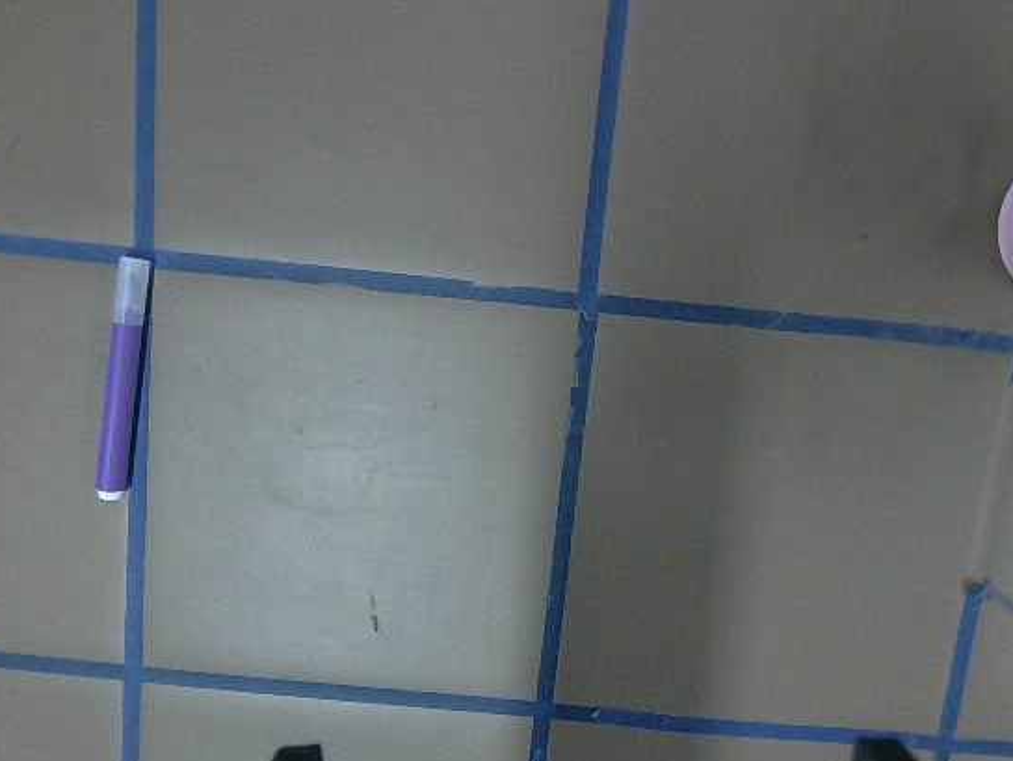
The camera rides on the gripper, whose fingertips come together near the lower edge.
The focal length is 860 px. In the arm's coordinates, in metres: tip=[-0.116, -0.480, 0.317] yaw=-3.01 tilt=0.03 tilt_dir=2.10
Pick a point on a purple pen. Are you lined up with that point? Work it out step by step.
Purple pen: pixel (112, 479)
Going straight down, the gripper lands at: (536, 472)
Gap right in the picture: about -0.234 m
Gap up in the picture: about 0.004 m
Picture right, in the arm's axes = (cos(yaw), sin(yaw)) = (cos(-3.01), sin(-3.01)) = (-0.991, -0.131)
Picture up, in the arm's axes = (-sin(yaw), cos(yaw)) = (0.131, -0.991)
Move = gap right * picture right + gap up * picture up = -0.234 * (-0.991, -0.131) + 0.004 * (0.131, -0.991) = (0.232, 0.027) m
Target = tip + move = (-0.116, -0.480) + (0.232, 0.027) = (0.116, -0.453) m
Length of the move = sqrt(0.232^2 + 0.027^2) = 0.234 m
Lined up (within 0.02 m)? 0.234 >= 0.02, so no
